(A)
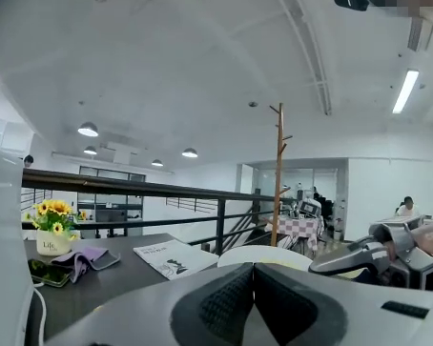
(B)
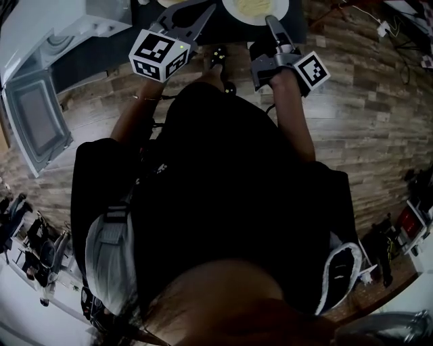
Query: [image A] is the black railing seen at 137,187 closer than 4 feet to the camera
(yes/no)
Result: Yes
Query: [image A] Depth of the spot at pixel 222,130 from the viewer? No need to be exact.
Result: 17 feet
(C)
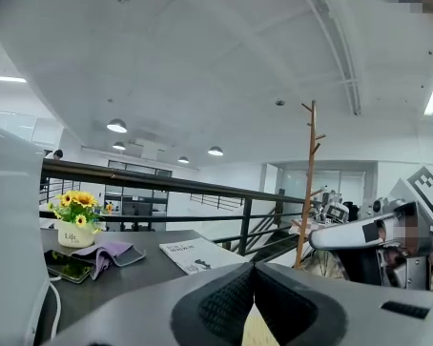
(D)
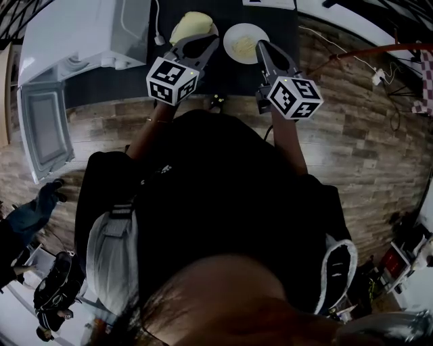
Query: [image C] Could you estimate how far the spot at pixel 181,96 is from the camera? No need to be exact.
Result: 13 feet
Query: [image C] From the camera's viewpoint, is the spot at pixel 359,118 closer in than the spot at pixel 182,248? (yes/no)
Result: No
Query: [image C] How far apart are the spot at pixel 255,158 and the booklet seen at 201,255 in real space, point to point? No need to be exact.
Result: 15 feet
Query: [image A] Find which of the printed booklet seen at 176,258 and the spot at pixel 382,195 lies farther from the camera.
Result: The spot at pixel 382,195
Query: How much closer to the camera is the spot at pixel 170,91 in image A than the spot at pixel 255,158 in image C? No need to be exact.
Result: 4 feet
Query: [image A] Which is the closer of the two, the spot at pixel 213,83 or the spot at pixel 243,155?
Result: The spot at pixel 213,83
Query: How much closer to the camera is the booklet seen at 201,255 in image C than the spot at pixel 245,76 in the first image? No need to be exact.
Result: 8 feet
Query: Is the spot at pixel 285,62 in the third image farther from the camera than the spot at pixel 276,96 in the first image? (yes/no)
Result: No
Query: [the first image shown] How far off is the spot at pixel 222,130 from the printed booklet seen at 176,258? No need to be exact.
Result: 17 feet
